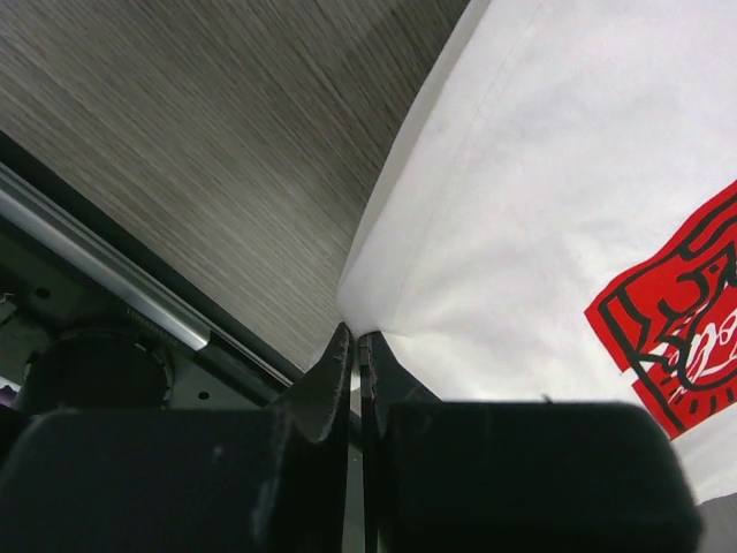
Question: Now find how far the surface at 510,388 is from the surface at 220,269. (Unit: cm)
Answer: 21.5 centimeters

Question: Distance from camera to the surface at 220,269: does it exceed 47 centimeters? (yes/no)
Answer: No

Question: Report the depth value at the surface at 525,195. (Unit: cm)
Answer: 24.9 centimeters

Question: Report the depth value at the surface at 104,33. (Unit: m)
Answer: 0.174 meters

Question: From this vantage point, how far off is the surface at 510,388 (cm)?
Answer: 32.2 centimeters

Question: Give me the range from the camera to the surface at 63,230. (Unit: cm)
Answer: 20.8 centimeters

